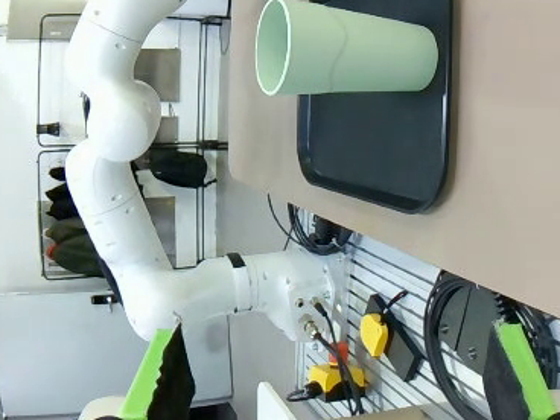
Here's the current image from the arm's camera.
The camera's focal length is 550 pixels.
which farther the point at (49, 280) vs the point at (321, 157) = The point at (49, 280).
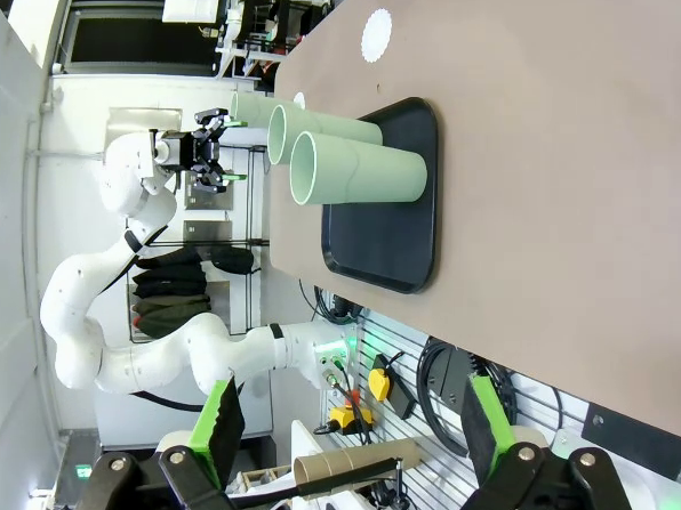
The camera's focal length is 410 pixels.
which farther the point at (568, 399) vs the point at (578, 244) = The point at (568, 399).
